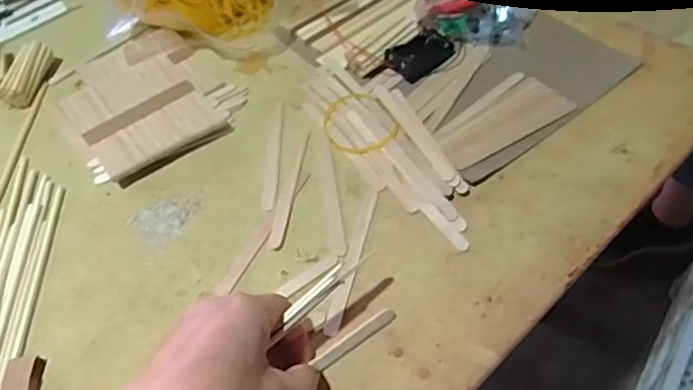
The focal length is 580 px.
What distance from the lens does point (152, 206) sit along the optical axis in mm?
462

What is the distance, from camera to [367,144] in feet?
1.53

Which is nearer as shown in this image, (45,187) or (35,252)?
(35,252)

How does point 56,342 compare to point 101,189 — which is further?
point 101,189

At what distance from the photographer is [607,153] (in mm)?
444

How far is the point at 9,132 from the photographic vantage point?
0.53m

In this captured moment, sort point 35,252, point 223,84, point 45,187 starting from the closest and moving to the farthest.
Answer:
point 35,252, point 45,187, point 223,84

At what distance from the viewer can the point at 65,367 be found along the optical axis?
378 millimetres

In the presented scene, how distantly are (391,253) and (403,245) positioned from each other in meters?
0.01

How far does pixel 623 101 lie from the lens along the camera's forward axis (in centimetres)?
47.7

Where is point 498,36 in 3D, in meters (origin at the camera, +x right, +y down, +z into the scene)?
(0.142, -0.148, 0.540)

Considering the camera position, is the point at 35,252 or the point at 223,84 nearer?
the point at 35,252

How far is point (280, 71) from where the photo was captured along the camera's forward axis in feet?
1.80

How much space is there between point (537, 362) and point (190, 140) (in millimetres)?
896

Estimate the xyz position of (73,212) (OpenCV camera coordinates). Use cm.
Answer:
(-21.9, 1.4, 46.6)

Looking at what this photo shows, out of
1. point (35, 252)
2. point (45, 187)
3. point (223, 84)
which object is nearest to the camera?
point (35, 252)

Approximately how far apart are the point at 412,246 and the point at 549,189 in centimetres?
11.2

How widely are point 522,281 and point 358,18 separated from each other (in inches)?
12.39

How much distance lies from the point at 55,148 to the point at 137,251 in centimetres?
15.1

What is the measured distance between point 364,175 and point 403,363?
0.16m

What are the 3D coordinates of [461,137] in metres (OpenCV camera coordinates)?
(0.092, -0.046, 0.465)

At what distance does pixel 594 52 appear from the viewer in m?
0.52

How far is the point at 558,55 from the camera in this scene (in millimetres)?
520
